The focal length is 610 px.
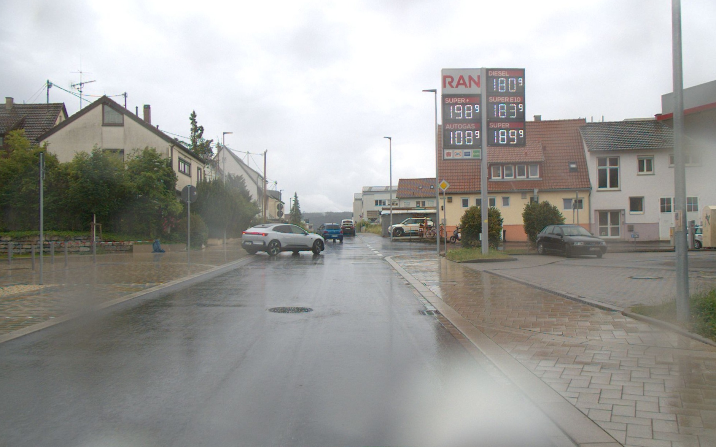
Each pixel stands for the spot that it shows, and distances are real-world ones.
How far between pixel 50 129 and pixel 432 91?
35.4 m

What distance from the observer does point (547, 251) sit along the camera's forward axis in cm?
3022

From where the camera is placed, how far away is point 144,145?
1674 inches

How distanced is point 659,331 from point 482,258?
14.9 metres

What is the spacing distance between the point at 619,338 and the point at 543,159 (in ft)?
140

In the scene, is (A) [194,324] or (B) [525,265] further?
(B) [525,265]

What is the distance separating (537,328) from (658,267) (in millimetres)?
12006

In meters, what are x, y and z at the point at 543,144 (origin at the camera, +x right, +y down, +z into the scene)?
(15.37, -6.24, 50.74)

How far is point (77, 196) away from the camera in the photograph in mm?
35494

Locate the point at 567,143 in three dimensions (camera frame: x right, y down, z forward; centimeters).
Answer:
(1724, -624, 5027)

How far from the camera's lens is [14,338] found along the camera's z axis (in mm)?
8069

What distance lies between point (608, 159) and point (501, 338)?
4329 cm

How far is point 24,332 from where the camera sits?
27.9 feet

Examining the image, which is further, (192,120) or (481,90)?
(192,120)

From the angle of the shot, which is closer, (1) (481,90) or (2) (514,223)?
(1) (481,90)

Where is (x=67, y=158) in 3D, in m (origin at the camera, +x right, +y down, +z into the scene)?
(-19.85, -4.21, 42.17)

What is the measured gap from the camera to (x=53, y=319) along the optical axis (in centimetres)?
979

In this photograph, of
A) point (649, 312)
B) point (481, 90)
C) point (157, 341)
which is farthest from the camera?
point (481, 90)

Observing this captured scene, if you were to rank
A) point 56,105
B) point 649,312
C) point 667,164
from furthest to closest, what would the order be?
point 56,105 → point 667,164 → point 649,312

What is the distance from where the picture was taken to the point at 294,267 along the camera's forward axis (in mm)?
31620

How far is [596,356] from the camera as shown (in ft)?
23.0

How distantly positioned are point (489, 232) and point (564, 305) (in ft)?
65.6

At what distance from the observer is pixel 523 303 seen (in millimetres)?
11396
